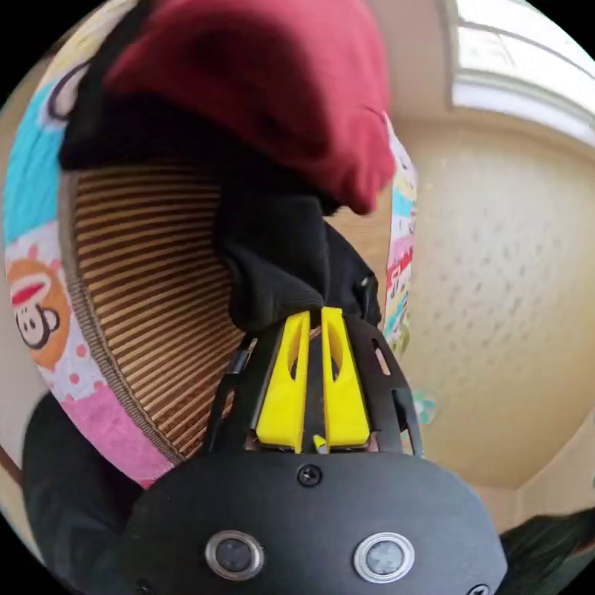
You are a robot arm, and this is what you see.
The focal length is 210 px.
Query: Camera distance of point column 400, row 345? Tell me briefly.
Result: The depth is 156.5 cm.
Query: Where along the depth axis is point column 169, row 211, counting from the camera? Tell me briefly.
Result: Somewhere near 20.9 cm.
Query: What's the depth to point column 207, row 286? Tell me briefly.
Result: I'd say 27.4 cm.
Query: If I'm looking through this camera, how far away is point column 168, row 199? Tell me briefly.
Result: About 20.2 cm from the camera.
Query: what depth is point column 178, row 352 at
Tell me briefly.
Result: Roughly 25.0 cm.
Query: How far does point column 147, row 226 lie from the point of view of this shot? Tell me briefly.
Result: Maybe 19.2 cm.
